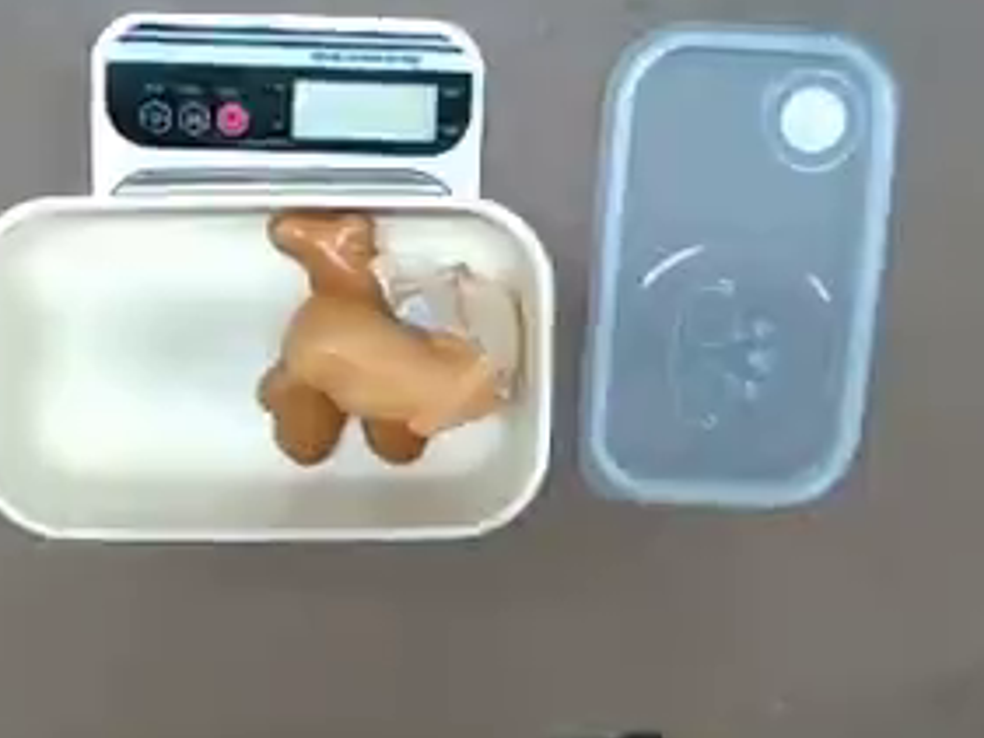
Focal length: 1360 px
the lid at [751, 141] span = 19.2 centimetres
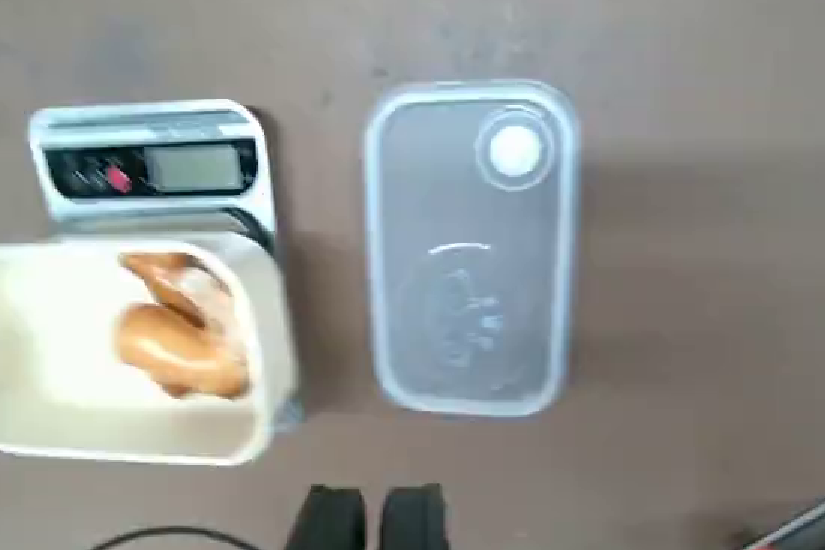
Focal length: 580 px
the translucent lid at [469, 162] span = 19.2 centimetres
